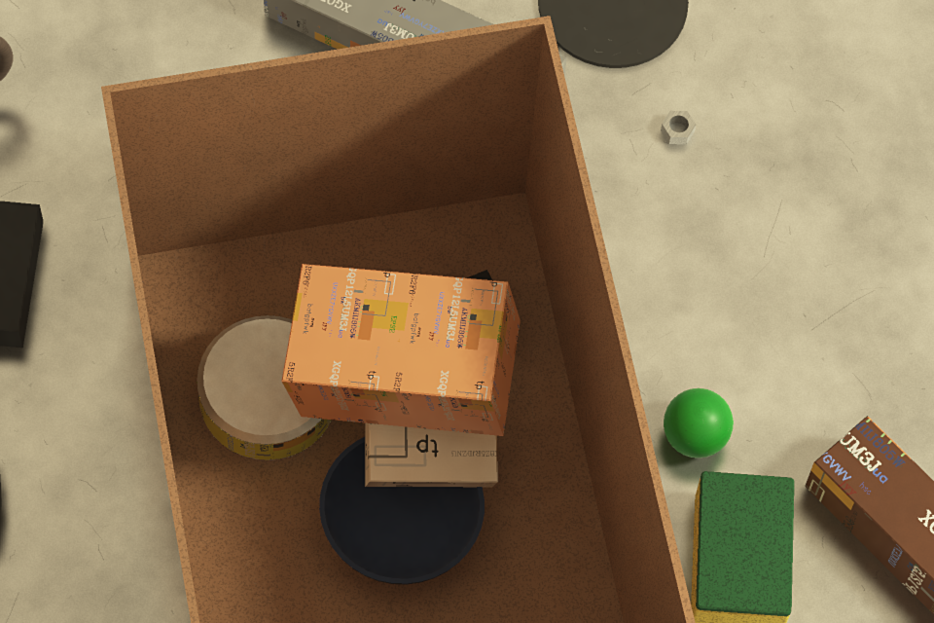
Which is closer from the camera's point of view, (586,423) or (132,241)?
(132,241)

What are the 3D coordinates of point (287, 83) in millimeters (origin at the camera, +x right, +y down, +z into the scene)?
(-103, -131, 1717)

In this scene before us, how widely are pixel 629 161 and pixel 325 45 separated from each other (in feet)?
0.703

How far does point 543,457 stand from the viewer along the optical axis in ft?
6.024

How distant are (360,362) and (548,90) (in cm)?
19.4

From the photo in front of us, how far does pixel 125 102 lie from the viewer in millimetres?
1700

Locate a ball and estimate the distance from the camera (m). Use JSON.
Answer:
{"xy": [698, 422], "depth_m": 1.807}

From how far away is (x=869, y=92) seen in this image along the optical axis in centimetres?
195.1

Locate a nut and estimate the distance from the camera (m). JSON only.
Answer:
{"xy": [680, 119], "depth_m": 1.933}

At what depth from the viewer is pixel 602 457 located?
176.7 centimetres

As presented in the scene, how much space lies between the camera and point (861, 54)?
6.441 ft

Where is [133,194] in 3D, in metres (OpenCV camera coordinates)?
(-0.202, -0.071, 1.805)

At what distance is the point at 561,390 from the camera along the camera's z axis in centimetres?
185.5

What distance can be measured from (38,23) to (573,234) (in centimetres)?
43.1

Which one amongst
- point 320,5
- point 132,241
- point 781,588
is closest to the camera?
point 132,241

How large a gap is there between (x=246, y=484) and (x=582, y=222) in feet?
0.934

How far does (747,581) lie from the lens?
5.804ft

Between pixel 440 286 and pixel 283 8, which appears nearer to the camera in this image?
pixel 440 286

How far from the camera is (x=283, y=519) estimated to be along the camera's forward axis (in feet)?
5.952
